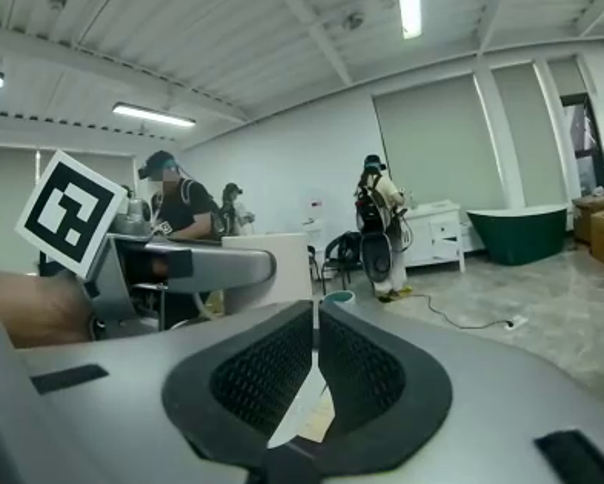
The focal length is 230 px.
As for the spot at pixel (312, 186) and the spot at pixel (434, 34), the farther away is the spot at pixel (312, 186).
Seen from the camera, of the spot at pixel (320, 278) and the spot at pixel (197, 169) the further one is the spot at pixel (197, 169).
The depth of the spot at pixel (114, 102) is 2.32 meters.
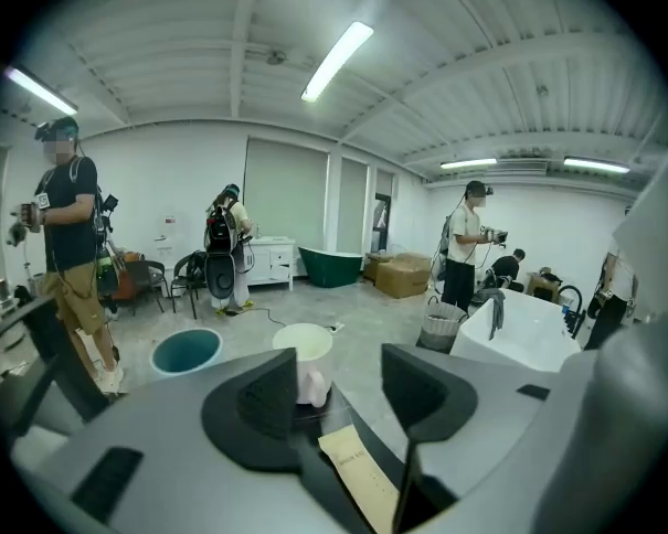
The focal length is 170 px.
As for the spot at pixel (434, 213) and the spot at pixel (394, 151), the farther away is the spot at pixel (434, 213).
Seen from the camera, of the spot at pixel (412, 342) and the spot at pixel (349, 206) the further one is the spot at pixel (349, 206).
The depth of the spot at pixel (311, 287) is 2.83 meters.
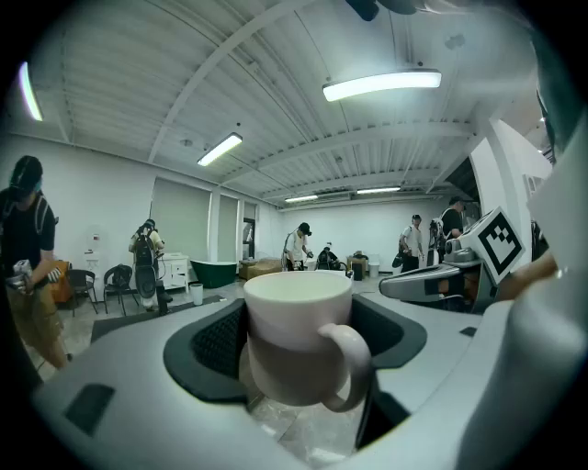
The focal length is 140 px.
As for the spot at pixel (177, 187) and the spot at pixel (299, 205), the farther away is the spot at pixel (299, 205).
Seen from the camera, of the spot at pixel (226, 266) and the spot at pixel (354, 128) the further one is the spot at pixel (226, 266).
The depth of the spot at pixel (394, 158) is 2.36 meters.
